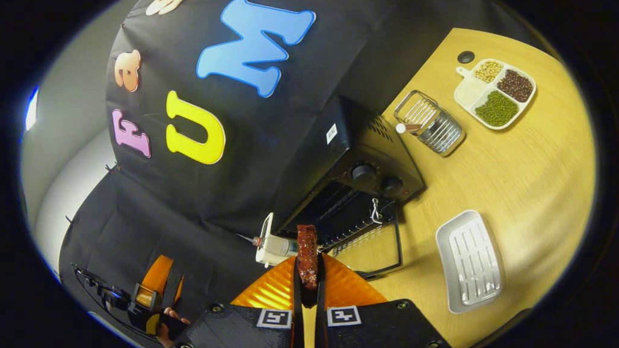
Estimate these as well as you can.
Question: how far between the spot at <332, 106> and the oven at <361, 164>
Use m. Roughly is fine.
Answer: ~0.20 metres

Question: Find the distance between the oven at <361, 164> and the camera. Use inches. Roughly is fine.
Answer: ~10 inches

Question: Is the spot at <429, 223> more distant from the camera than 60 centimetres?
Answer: no

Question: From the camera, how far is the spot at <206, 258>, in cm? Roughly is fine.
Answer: ~86 centimetres

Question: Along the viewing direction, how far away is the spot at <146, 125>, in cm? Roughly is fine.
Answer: ~60 centimetres

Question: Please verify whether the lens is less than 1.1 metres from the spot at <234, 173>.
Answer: yes

